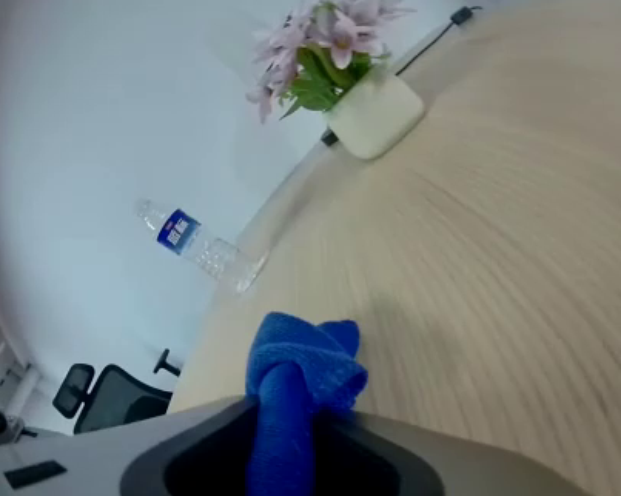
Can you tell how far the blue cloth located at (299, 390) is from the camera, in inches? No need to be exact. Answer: 3 in
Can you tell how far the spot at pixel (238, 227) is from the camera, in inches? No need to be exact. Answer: 37 in
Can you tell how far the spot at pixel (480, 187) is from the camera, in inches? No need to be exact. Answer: 5 in
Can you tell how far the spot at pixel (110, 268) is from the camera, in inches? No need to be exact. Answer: 40 in
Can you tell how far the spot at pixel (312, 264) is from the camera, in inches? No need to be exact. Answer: 9 in
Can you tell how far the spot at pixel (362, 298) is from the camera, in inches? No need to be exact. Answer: 6 in
